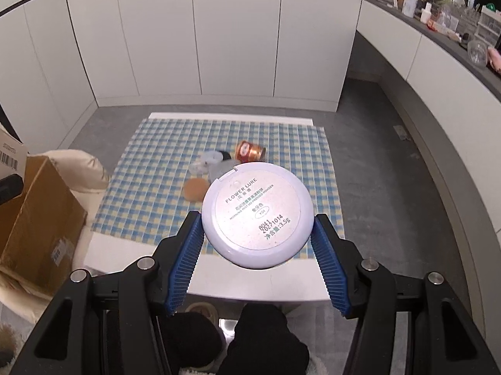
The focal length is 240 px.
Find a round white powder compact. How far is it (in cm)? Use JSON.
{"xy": [257, 209], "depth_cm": 11.1}
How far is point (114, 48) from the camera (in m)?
1.249
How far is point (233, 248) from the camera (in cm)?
10.2
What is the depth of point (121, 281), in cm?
6.1
